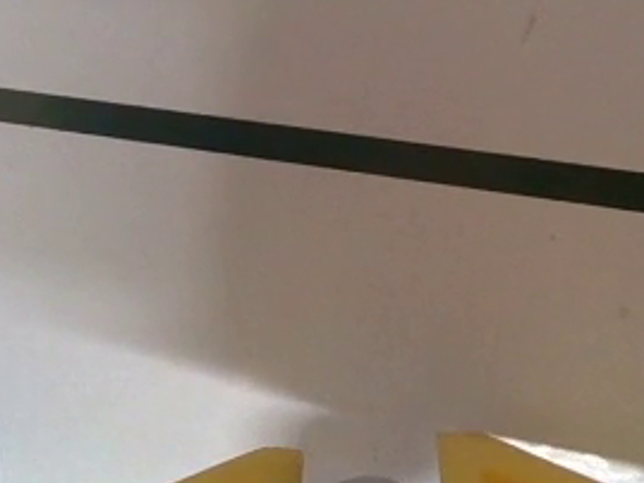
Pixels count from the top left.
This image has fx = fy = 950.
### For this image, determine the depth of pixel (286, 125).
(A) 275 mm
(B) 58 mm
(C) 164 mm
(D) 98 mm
D

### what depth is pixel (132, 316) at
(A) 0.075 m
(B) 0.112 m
B

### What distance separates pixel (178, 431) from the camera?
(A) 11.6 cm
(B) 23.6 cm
A

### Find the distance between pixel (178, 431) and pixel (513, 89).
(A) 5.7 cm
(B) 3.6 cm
A

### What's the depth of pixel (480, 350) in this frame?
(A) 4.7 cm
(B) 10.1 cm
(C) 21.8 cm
B

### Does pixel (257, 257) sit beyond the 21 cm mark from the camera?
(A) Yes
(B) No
B

